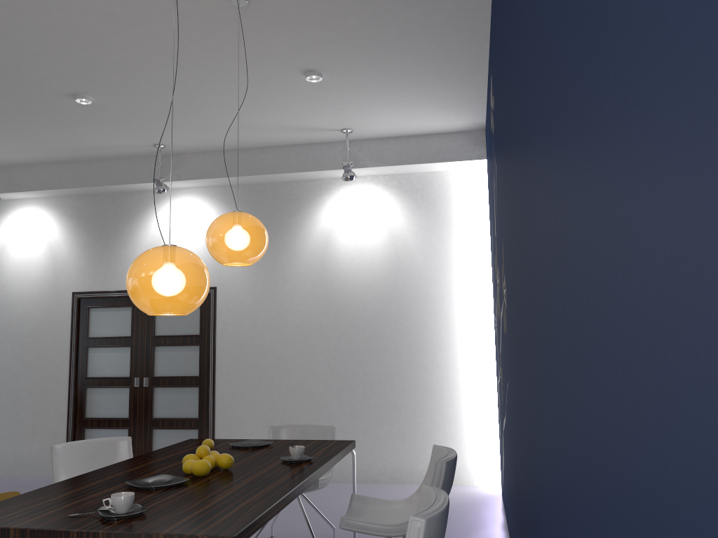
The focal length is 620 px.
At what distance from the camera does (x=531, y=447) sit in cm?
226

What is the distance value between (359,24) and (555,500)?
3404 mm

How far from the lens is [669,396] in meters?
0.62

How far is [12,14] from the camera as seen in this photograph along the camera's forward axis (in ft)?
12.9

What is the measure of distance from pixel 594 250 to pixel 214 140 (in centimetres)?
585

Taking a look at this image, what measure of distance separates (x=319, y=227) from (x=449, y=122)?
69.9 inches

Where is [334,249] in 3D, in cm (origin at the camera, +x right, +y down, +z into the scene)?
(-26, -21, 666)

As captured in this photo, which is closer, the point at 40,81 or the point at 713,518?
the point at 713,518

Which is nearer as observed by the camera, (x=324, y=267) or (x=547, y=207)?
(x=547, y=207)

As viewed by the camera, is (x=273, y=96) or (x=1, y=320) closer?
(x=273, y=96)

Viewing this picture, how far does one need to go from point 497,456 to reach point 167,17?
15.8ft

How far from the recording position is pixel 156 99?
5.30 meters

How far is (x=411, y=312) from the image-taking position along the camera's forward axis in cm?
642

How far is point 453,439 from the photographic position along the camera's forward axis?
6.19m

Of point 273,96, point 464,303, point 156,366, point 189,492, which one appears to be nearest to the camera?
point 189,492

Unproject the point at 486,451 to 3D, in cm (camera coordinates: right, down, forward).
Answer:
(125, 180, 612)

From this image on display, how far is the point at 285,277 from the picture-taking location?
6715mm

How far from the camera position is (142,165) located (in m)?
6.86

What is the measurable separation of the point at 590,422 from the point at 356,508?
2.65 metres

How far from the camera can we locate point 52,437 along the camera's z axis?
22.9ft

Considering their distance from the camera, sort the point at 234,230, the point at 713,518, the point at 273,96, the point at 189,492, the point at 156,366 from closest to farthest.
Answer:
the point at 713,518
the point at 189,492
the point at 234,230
the point at 273,96
the point at 156,366

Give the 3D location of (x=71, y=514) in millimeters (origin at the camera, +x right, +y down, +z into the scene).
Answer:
(-1049, 896, 2267)

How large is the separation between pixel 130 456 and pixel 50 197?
14.4 feet
